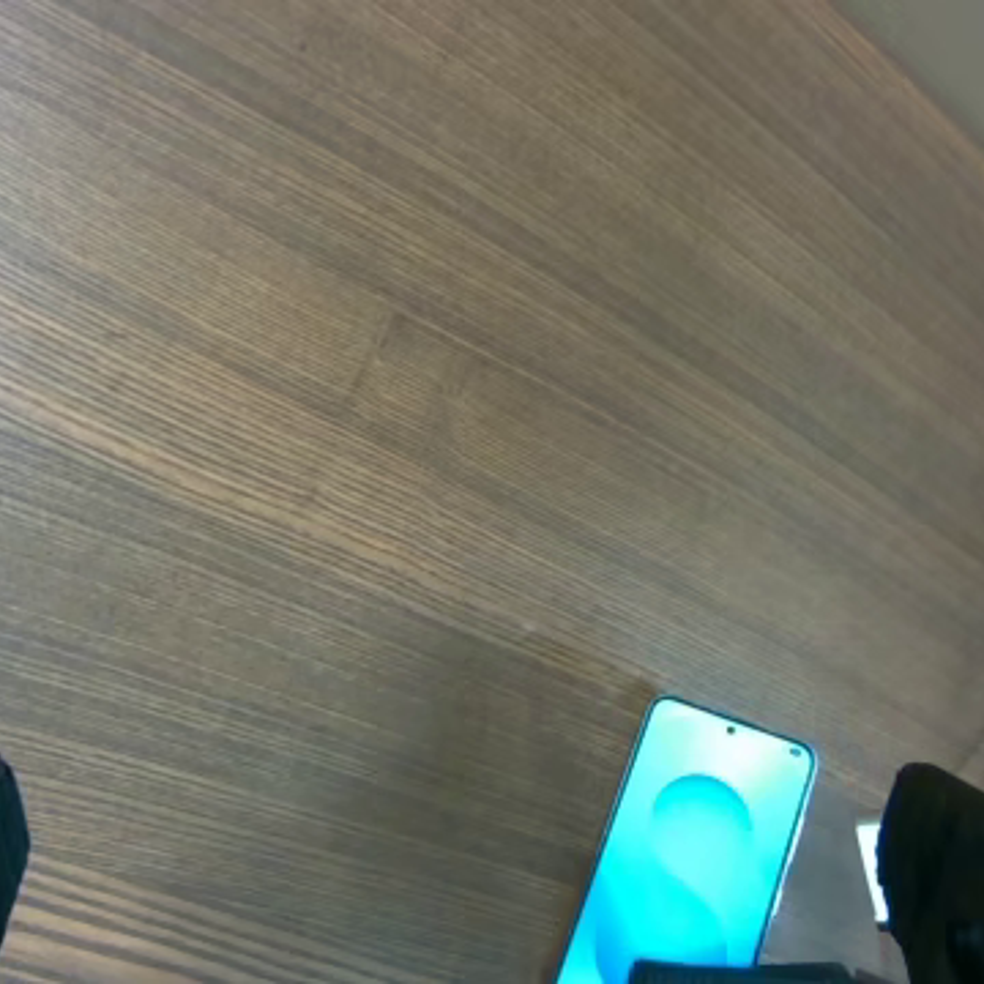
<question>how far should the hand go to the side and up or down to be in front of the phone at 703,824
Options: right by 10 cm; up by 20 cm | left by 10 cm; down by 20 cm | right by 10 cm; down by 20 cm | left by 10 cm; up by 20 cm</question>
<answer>right by 10 cm; down by 20 cm</answer>
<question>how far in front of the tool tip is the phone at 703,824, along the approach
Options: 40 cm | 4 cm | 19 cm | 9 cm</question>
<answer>19 cm</answer>
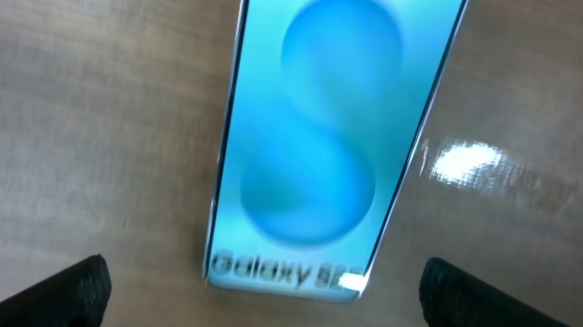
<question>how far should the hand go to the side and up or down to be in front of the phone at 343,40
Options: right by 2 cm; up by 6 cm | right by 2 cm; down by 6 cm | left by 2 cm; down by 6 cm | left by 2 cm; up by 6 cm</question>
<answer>right by 2 cm; up by 6 cm</answer>
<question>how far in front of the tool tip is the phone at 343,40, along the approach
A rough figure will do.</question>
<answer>4 cm</answer>
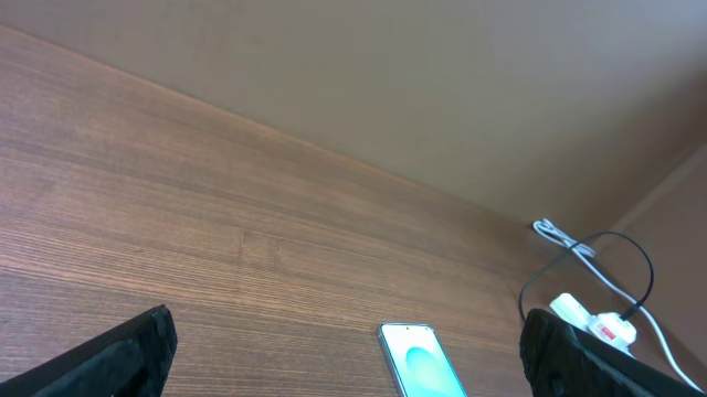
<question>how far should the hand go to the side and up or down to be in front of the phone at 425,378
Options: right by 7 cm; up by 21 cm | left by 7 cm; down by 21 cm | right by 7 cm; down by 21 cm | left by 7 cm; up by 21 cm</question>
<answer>right by 7 cm; down by 21 cm</answer>
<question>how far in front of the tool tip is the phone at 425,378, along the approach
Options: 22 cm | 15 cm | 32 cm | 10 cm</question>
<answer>15 cm</answer>
